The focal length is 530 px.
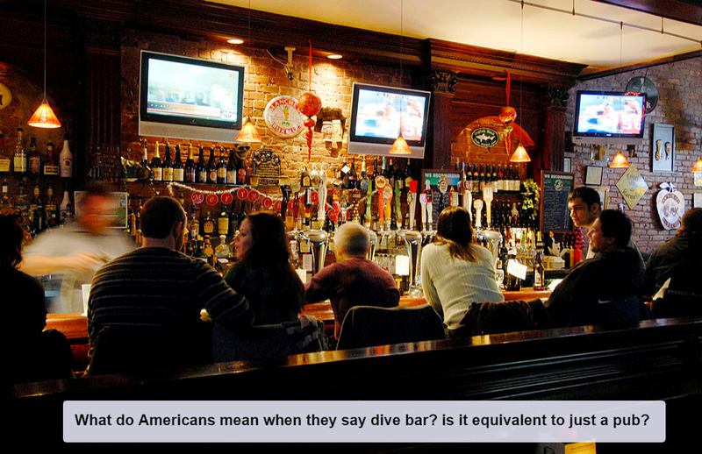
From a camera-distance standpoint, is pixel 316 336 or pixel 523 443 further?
pixel 316 336

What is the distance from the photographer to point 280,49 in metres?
5.49

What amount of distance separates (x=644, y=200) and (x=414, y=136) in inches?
175

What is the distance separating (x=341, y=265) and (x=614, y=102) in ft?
17.0

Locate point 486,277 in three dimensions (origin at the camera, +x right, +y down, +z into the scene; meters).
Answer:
(0.77, 0.29, 3.02)

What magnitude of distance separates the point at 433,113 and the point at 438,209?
112cm

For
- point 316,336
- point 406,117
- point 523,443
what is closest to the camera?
point 523,443

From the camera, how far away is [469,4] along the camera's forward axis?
16.6 feet

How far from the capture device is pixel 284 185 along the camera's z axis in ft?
18.2

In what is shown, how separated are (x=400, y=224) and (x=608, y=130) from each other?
299 centimetres

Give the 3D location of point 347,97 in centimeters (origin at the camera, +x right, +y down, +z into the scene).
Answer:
(-3, -144, 593)

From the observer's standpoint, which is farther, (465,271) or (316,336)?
(465,271)

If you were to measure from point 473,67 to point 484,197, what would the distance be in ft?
5.11

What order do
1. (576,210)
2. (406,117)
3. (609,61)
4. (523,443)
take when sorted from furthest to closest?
(609,61)
(406,117)
(576,210)
(523,443)

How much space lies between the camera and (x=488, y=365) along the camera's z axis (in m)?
1.66

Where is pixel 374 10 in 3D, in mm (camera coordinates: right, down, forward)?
(225, -2097, 5172)

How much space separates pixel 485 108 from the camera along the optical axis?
269 inches

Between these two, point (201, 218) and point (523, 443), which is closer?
point (523, 443)

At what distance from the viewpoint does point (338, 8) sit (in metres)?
5.11

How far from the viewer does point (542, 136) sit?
23.5 feet

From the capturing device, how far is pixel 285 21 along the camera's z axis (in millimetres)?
5289

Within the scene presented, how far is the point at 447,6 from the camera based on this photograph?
5.08m

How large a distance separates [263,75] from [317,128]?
768 millimetres
